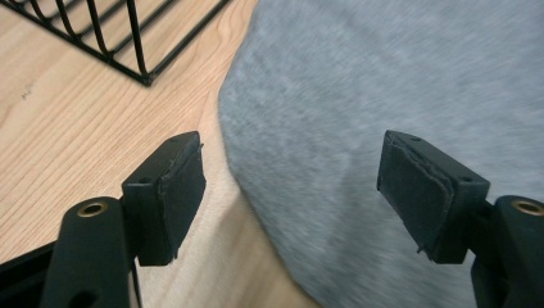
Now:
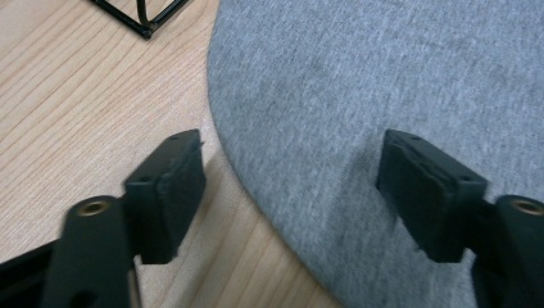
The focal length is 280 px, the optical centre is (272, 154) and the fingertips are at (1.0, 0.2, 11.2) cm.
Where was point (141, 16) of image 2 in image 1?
[141, 69]
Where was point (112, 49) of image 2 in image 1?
[121, 98]
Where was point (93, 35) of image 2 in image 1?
[106, 88]
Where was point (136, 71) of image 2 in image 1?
[140, 113]
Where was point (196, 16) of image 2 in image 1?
[188, 62]
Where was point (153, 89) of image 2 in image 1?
[153, 126]
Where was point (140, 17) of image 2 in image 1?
[141, 70]
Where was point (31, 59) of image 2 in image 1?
[59, 113]
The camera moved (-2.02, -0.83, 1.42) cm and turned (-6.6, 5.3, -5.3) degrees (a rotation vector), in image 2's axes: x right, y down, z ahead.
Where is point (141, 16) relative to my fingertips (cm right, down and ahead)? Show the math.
Same point in image 1: (141, 69)
Lens distortion: small
Without the rotation = (141, 69) rotated by (6.6, -5.3, 5.3) degrees = (112, 13)
Parallax in x = 112 − 141 = -29 px
Pixels from centre = 112 − 272 = -160 px
Depth = (focal length × move right − pixels from centre × move ahead) ÷ parallax = (280 × (-2.02) − (-160) × 1.42) ÷ (-29) = (-565.6 − (-227.2)) ÷ (-29) = -338.4 ÷ (-29) = 11.7 cm
Right of the camera = (x − centre x) × depth ÷ focal length = (141 − 272) × 11.7 ÷ 280 = -5.5 cm
Down from the camera = (y − centre y) × depth ÷ focal length = (16 − 154) × 11.7 ÷ 280 = -5.8 cm
From the fingertips = (right, down, depth) − fingertips = (-5.5, -5.8, 11.7) − (1.0, 0.2, 11.2) = (-6.5, -6.0, 0.5) cm
If I closed now, would that point be between the fingertips? no
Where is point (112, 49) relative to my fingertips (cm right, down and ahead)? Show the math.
Same point in image 1: (121, 98)
Lens distortion: small
Without the rotation = (121, 98) rotated by (6.6, -5.3, 5.3) degrees = (88, 43)
Parallax in x = 88 − 112 = -24 px
Pixels from centre = 88 − 272 = -184 px
Depth = (focal length × move right − pixels from centre × move ahead) ÷ parallax = (280 × (-2.02) − (-184) × 1.42) ÷ (-24) = (-565.6 − (-261.28)) ÷ (-24) = -304.32 ÷ (-24) = 12.7 cm
Right of the camera = (x − centre x) × depth ÷ focal length = (112 − 272) × 12.7 ÷ 280 = -7.3 cm
Down from the camera = (y − centre y) × depth ÷ focal length = (49 − 154) × 12.7 ÷ 280 = -4.8 cm
From the fingertips = (right, down, depth) − fingertips = (-7.3, -4.8, 12.7) − (1.0, 0.2, 11.2) = (-8.3, -5.0, 1.5) cm
If I closed now, would that point be between the fingertips? no
